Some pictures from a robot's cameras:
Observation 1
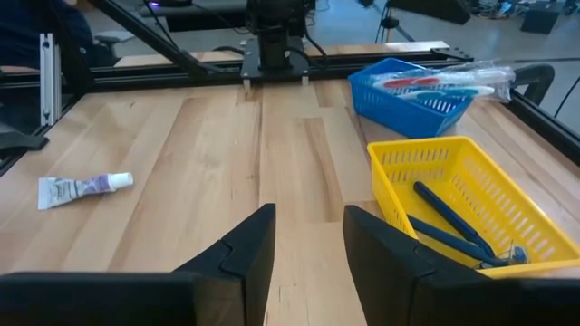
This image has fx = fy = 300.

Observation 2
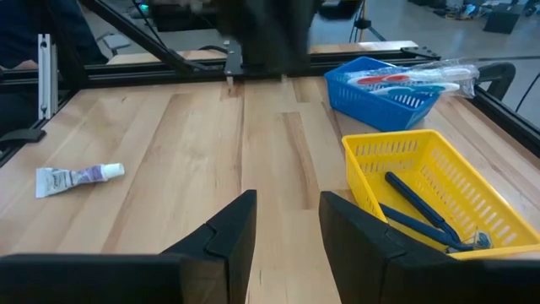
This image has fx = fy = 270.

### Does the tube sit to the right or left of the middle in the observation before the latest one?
left

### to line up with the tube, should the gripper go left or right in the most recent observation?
left

